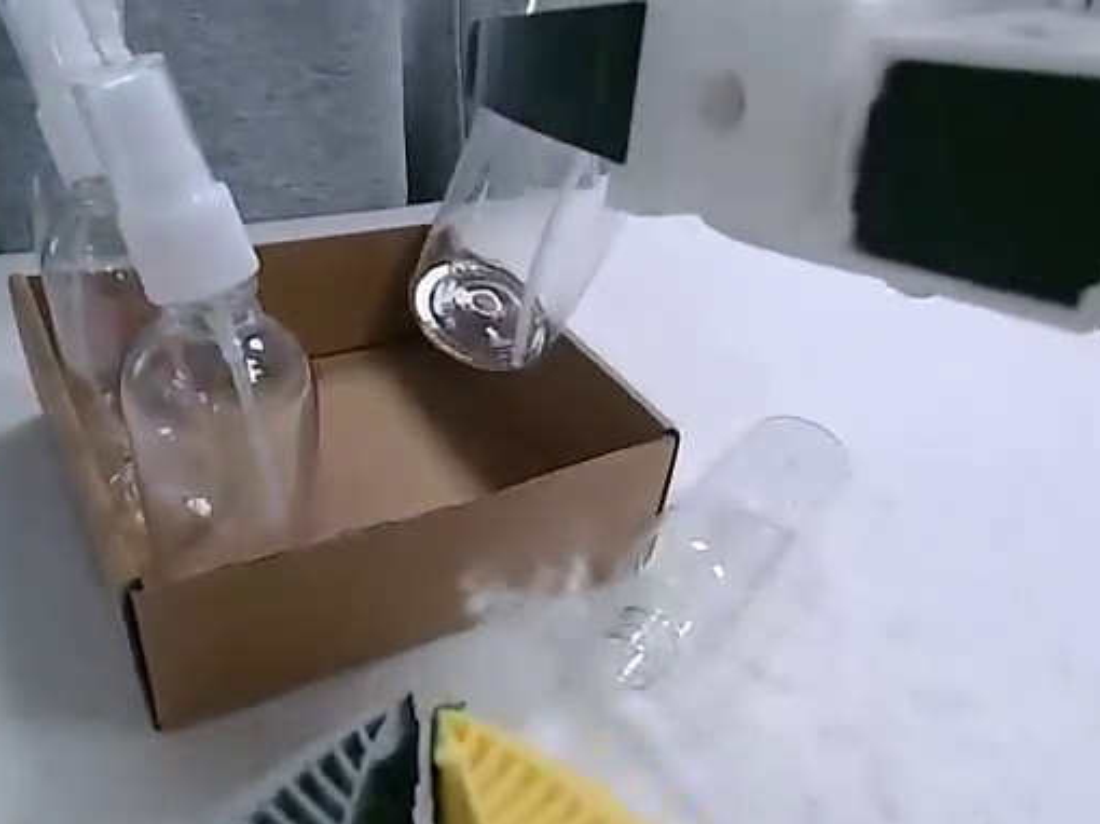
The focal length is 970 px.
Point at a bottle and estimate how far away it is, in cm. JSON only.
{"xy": [218, 389], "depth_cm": 20.5}
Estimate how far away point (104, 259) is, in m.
0.245
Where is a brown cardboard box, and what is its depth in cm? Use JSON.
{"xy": [458, 475], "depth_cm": 33.5}
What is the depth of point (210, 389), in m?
0.205
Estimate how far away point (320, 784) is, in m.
0.110
